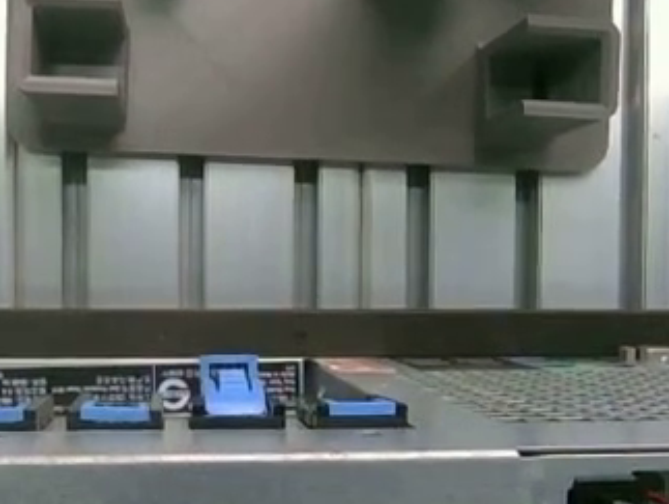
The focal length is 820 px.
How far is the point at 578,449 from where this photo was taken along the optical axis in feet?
0.401

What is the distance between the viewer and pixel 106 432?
12.5 centimetres

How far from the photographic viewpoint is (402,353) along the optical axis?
277mm

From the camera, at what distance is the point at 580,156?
304mm

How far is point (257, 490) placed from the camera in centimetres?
11.0

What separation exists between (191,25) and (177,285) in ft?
0.287

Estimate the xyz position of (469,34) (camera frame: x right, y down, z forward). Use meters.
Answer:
(0.046, -0.075, 0.297)

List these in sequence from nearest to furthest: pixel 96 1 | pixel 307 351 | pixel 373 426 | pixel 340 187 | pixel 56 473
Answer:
pixel 56 473 → pixel 373 426 → pixel 96 1 → pixel 307 351 → pixel 340 187

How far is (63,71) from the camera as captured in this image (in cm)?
25.1

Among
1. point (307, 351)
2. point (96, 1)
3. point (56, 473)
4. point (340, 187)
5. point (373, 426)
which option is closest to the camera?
point (56, 473)

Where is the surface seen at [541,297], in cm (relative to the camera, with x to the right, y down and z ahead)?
(7.4, 1.7, 30.2)

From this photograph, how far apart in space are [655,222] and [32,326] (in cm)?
22.4

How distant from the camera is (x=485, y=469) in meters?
0.117

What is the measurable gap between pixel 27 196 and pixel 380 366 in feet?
0.426

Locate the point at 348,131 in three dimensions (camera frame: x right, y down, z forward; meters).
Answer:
(0.004, -0.041, 0.287)

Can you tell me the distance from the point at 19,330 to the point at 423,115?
0.155 m

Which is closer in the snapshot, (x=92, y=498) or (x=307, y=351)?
(x=92, y=498)

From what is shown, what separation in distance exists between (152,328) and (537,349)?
130 millimetres

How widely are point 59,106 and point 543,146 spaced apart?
16.5 centimetres

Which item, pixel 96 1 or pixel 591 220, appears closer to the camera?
pixel 96 1

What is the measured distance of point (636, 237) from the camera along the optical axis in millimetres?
311

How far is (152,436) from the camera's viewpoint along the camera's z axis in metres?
0.122

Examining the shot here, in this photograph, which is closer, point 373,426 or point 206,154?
point 373,426
